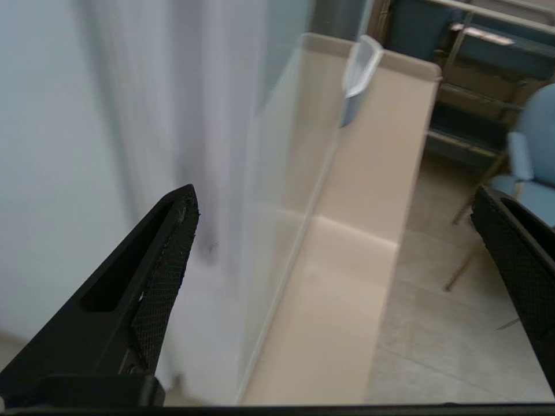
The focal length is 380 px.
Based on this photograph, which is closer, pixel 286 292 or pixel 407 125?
pixel 286 292

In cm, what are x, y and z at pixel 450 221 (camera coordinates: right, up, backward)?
(91.0, -6.9, -193.2)

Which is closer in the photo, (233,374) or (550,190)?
(233,374)

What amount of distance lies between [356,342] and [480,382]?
51.66 inches

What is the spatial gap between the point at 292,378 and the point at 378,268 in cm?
15.7

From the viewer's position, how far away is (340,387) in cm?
31.5

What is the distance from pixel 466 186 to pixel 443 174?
0.500 feet

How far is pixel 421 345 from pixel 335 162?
1142 mm

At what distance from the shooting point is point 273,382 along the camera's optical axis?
0.313m

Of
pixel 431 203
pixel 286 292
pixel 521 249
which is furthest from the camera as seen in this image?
pixel 431 203

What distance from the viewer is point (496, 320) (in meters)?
1.528

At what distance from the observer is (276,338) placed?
0.342 m

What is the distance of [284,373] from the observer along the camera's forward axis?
320mm

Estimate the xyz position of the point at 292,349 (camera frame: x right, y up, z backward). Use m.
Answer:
(0.013, -0.126, -0.335)

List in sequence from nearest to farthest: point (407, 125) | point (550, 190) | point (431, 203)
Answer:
1. point (407, 125)
2. point (550, 190)
3. point (431, 203)

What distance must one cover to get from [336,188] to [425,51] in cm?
124.2

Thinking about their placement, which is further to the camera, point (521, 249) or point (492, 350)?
point (492, 350)

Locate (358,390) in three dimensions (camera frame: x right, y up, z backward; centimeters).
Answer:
(6.9, -15.6, -31.6)

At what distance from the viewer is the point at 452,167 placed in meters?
2.245

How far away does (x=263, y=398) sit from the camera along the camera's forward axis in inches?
12.13

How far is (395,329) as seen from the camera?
4.690 feet

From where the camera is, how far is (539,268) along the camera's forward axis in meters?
0.092

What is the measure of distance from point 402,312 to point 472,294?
379mm
